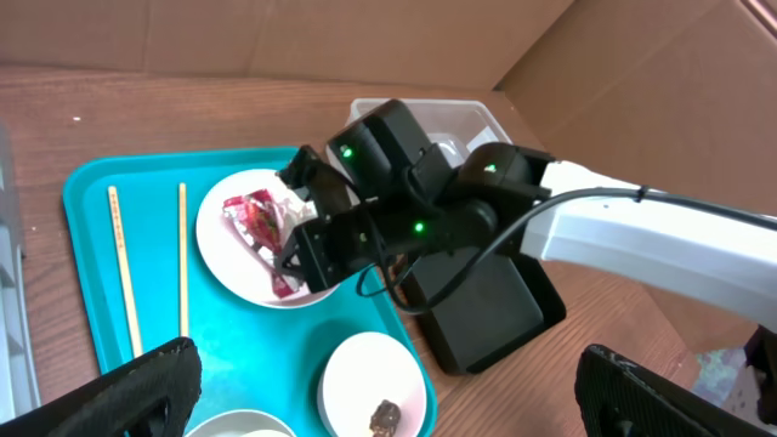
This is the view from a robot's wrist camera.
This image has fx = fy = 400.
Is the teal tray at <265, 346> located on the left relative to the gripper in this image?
yes
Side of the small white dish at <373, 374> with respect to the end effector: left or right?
left
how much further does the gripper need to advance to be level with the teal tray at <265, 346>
about 24.3 cm
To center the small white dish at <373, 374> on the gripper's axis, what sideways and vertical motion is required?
left: 1.8 cm; down: 28.6 cm
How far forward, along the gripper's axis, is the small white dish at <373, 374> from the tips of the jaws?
about 25.7 cm
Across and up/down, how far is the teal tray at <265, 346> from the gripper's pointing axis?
left: 13.1 cm; down: 23.2 cm
